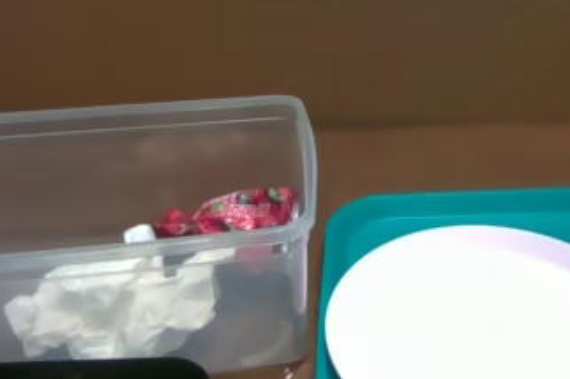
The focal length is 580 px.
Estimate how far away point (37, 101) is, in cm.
60.5
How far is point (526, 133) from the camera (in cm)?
60.4
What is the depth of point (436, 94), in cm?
60.9
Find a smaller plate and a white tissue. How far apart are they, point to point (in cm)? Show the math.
Smaller plate: pixel (500, 342), depth ≈ 33.1 cm
White tissue: pixel (108, 309), depth ≈ 27.9 cm
Difference across the image ≈ 20.5 cm
Depth difference = 33.1 - 27.9 = 5.2 cm
Straight-line distance = sqrt(difference across the image^2 + depth difference^2) = sqrt(20.5^2 + 5.2^2) = 21.1 cm
